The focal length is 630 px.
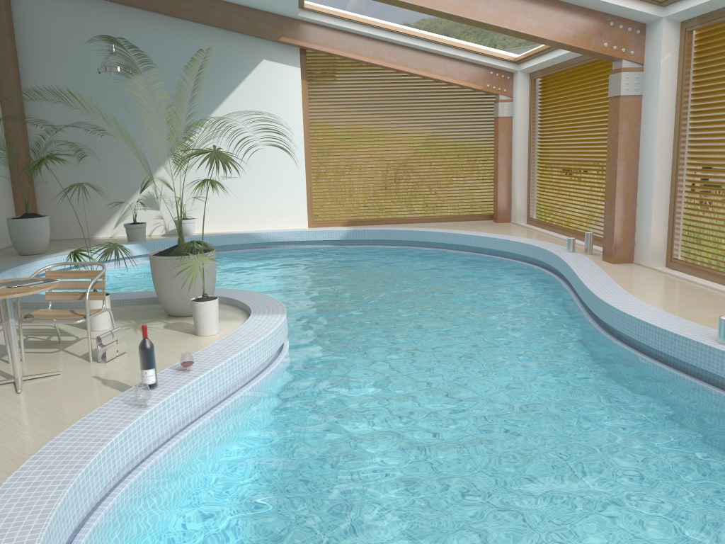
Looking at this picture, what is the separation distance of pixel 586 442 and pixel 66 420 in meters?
3.29

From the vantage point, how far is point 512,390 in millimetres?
4876

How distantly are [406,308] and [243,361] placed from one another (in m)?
2.90

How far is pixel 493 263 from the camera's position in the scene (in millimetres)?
10208

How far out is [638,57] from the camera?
7972mm

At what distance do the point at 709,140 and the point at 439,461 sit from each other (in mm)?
5869

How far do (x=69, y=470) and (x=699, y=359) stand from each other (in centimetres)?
444

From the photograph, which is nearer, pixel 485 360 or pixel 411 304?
pixel 485 360

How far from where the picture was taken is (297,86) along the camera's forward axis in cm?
1270

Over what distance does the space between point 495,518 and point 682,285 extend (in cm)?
501

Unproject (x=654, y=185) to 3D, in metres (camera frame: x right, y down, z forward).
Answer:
(3.68, -1.09, 7.91)

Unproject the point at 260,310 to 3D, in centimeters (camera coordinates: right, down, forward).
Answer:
(-101, 38, 623)

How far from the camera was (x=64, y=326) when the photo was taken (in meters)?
6.18

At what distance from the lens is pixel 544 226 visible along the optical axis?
1213cm

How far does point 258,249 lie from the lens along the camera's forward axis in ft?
40.7

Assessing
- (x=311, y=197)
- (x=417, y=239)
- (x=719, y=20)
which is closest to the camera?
(x=719, y=20)

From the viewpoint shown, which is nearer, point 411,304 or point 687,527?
point 687,527

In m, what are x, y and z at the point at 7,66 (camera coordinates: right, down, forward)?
(-6.67, -3.85, 11.80)

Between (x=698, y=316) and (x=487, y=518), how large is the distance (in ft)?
12.2

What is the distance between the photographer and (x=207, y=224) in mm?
13031

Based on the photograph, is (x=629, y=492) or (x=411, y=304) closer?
(x=629, y=492)

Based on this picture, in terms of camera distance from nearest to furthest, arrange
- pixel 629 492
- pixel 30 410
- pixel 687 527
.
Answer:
pixel 687 527 → pixel 629 492 → pixel 30 410

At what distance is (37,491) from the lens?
9.70 ft
